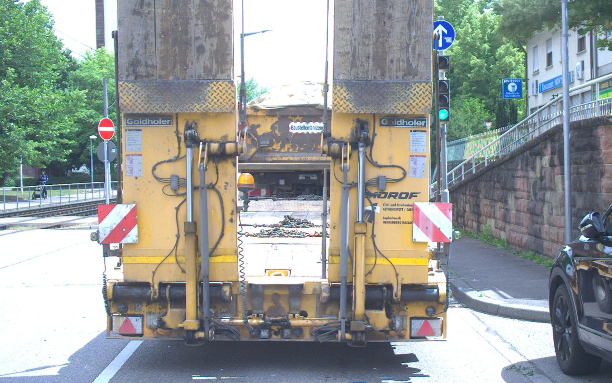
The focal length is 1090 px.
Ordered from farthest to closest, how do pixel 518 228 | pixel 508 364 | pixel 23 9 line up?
pixel 23 9 → pixel 518 228 → pixel 508 364

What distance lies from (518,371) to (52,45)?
171ft

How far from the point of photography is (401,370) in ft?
27.4

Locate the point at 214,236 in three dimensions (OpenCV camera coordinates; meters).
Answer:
(-0.64, 0.34, 7.74)

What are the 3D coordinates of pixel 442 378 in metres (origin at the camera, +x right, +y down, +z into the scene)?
(1.01, 1.39, 8.00)

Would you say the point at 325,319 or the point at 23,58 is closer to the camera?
the point at 325,319

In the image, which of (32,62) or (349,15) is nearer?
(349,15)

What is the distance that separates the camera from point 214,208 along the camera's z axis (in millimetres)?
7736

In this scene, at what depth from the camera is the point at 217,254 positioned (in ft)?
25.2

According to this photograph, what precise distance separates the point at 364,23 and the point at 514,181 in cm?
1046

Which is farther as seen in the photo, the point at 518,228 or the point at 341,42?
the point at 518,228

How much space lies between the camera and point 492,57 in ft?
252

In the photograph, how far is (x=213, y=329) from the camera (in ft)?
25.3

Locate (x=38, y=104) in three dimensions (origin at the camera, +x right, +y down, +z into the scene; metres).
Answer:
(-13.55, -4.21, 55.72)

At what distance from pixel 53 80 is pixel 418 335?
53345 millimetres

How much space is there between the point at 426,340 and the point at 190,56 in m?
2.63

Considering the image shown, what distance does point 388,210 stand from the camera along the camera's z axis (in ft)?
25.4

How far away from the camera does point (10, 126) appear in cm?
5673

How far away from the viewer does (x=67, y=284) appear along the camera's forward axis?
14566mm

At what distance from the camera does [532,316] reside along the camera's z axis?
1077 cm

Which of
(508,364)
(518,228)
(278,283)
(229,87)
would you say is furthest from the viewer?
(518,228)

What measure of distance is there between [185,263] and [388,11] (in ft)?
7.48

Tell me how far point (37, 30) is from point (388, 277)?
52.5m
